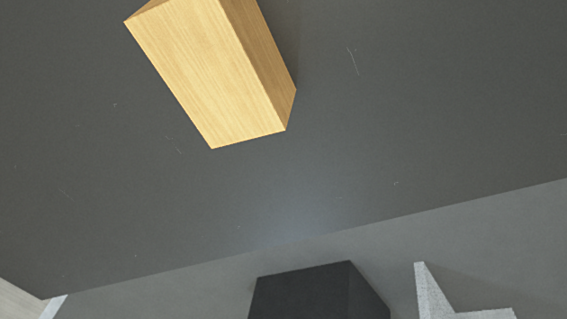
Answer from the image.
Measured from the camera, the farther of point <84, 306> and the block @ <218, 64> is point <84, 306>.
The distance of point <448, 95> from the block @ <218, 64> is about 14 centimetres.
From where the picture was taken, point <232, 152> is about 28 centimetres away.
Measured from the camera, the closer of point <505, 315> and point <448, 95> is point <448, 95>.
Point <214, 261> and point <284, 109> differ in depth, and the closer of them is point <284, 109>.
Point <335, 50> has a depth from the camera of 21 centimetres.
